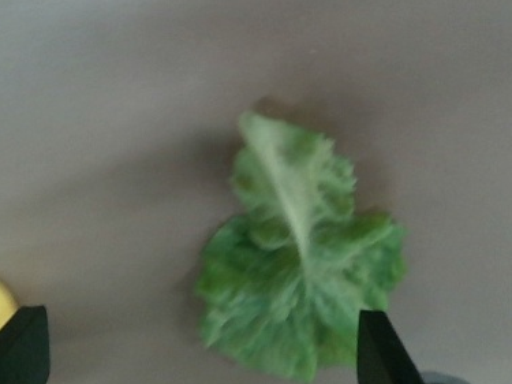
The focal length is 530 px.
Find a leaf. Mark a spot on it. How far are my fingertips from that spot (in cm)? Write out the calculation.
Where the fingertips would meet: pixel (207, 323), depth ≈ 16.4 cm
Leaf: pixel (298, 256), depth ≈ 27.6 cm
Forward = object depth - fingertip depth = 27.6 - 16.4 = 11.2 cm
Right of the fingertips ≈ 4.0 cm
Down from the fingertips ≈ 0.6 cm
Straight-line distance = sqrt(forward^2 + right^2 + down^2) = sqrt(11.2^2 + 4.0^2 + 0.6^2) = 11.9 cm
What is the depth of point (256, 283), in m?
0.282
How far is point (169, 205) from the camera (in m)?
0.281
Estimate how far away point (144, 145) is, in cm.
26.9
